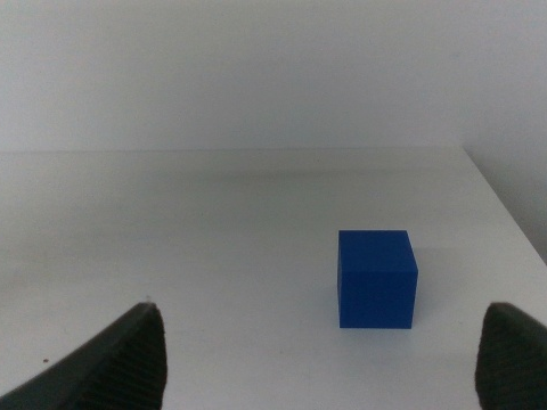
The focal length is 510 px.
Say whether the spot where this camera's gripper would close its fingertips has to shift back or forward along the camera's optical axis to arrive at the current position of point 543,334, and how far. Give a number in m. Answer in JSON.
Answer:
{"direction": "back", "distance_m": 0.022}

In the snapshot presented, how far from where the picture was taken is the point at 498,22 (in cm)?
56.7

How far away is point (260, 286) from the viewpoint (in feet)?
1.354

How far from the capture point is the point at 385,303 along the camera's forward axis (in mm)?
346

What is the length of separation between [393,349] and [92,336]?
0.686 ft

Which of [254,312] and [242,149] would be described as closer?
[254,312]

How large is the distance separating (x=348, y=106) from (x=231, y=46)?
15.4 cm

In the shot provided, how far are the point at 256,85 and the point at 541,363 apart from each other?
0.557 meters

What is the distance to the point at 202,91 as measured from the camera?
2.037 feet

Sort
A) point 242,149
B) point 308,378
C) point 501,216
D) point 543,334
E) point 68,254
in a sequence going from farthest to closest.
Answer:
point 242,149, point 501,216, point 68,254, point 308,378, point 543,334

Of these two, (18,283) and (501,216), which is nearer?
(18,283)

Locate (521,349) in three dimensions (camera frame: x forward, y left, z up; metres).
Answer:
(0.096, -0.047, -0.027)

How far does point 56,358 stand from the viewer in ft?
1.155

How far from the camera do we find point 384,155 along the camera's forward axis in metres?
0.628

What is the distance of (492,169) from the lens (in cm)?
65.8

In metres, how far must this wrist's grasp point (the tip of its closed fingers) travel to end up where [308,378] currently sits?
0.228

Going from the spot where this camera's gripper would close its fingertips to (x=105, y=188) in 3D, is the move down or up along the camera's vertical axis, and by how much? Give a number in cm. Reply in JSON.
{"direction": "up", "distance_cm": 4.9}

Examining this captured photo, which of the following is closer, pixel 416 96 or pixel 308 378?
pixel 308 378

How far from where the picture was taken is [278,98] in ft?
2.039

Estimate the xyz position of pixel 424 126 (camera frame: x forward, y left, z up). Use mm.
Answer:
(633, -187, 97)

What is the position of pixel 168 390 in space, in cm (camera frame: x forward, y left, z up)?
(32.7, 6.6, -11.6)

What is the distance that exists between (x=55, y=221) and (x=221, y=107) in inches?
9.25

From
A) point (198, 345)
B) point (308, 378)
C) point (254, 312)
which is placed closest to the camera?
point (308, 378)

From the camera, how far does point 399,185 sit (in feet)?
1.830

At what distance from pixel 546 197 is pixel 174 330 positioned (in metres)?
0.537

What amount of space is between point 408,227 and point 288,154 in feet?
0.672

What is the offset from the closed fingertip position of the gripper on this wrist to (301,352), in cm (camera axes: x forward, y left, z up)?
(23.2, -0.7, -6.9)
